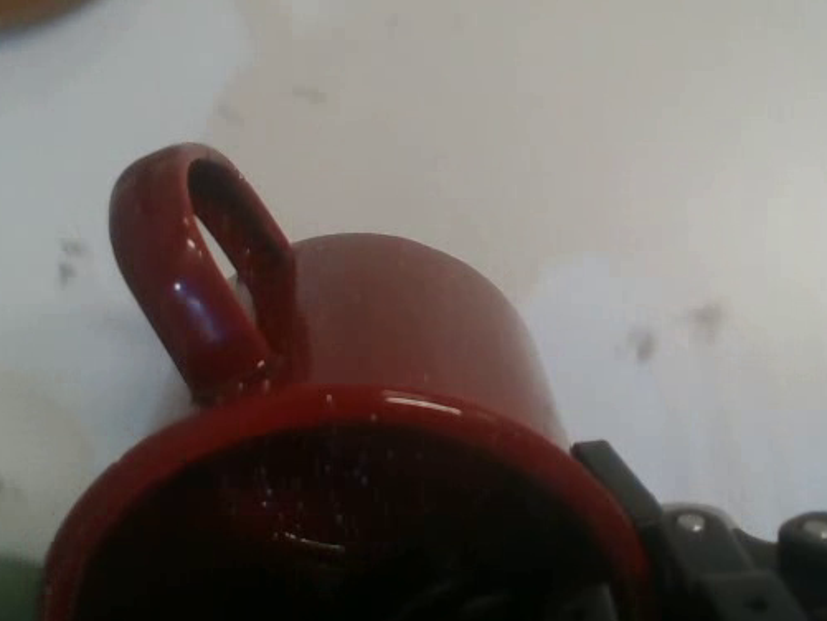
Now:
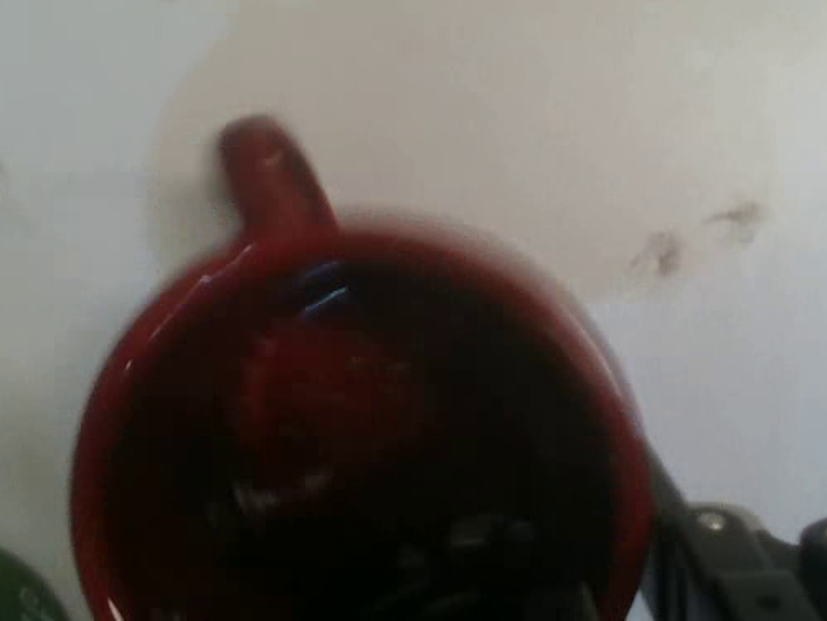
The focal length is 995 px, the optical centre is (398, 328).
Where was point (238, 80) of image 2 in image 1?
[289, 185]
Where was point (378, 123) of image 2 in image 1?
[403, 225]
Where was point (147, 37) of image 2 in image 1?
[217, 147]
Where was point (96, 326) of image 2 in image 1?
[153, 383]
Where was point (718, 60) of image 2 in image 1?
[687, 189]
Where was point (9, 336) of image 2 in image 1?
[77, 388]
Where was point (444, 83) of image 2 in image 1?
[460, 196]
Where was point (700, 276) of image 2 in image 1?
[669, 366]
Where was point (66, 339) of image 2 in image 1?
[126, 393]
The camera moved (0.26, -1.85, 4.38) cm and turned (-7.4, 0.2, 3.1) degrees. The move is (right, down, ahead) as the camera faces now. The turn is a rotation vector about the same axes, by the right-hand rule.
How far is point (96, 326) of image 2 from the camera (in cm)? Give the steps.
Match in image 1: (153, 383)
Lens distortion: small
Corrected for the turn = (153, 383) rotated by (7.4, -0.2, -3.1) degrees = (149, 268)
Shift in y = 268 - 326 = -58 px
Pixels from centre = 268 - 328 = -60 px
Depth = (focal length * move down - pixels from centre * move ahead) / shift = (995 * (-1.85) - (-60) * 4.38) / (-58) = (-1840.75 - (-262.8)) / (-58) = -1577.95 / (-58) = 27.2 cm
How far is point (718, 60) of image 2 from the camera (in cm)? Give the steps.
Match in image 1: (687, 189)
Lens distortion: small
Corrected for the turn = (687, 189) rotated by (7.4, -0.2, -3.1) degrees = (680, 39)
Shift in x = 680 - 718 = -38 px
Pixels from centre = 680 - 398 = 282 px
Depth = (focal length * move right - pixels from centre * move ahead) / shift = (995 * 0.26 - 282 * 4.38) / (-38) = (258.7 - 1235.16) / (-38) = -976.46 / (-38) = 25.7 cm
